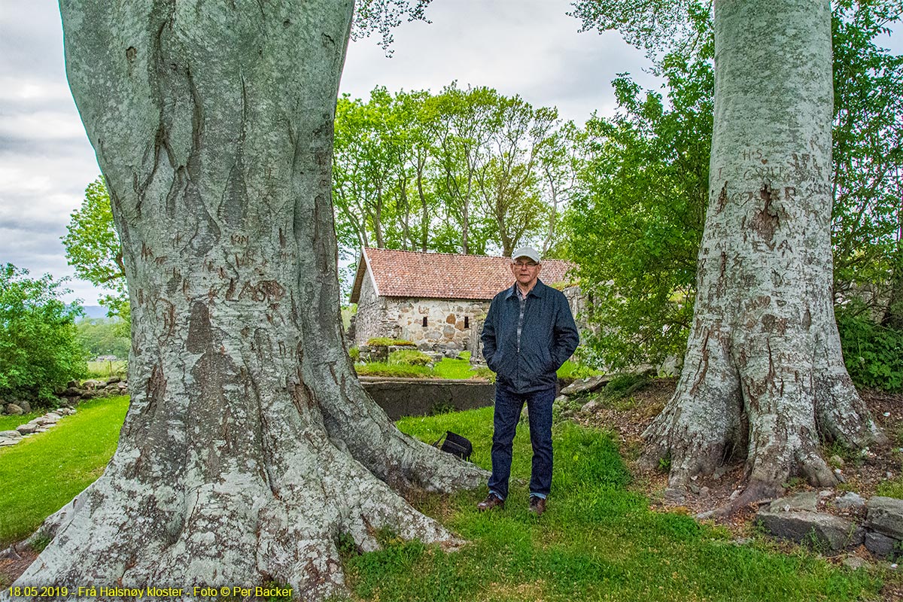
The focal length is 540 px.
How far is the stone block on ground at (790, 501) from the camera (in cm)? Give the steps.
Edges: (771, 502), (817, 502)
True size ~ 31.7 cm
Apparent size = 817 - 771 = 46 px
Depth = focal length * true size / apparent size = 540 * 31.7 / 46 = 372.1 cm
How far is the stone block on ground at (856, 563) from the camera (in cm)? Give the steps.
Edges: (843, 560), (870, 567)
True size ~ 16.0 cm
Apparent size = sqrt((870 - 843)**2 + (567 - 560)**2) = 28 px
Depth = focal length * true size / apparent size = 540 * 16.0 / 28 = 308.6 cm
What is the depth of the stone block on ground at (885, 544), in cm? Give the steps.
Edges: (864, 537), (902, 551)
True size ~ 24.2 cm
Apparent size = sqrt((902 - 864)**2 + (551 - 537)**2) = 40 px
Depth = focal length * true size / apparent size = 540 * 24.2 / 40 = 326.7 cm
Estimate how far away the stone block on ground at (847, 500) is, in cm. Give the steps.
Edges: (833, 502), (865, 499)
True size ~ 21.0 cm
Apparent size = sqrt((865 - 833)**2 + (502 - 499)**2) = 32 px
Depth = focal length * true size / apparent size = 540 * 21.0 / 32 = 354.4 cm
